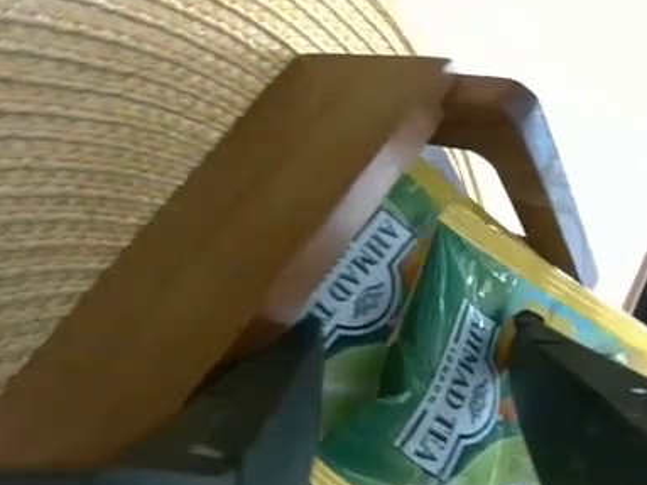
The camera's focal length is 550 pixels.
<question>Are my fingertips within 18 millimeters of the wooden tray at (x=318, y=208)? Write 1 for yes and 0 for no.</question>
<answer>0</answer>
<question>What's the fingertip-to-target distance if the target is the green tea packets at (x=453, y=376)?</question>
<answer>roughly 7 millimeters</answer>
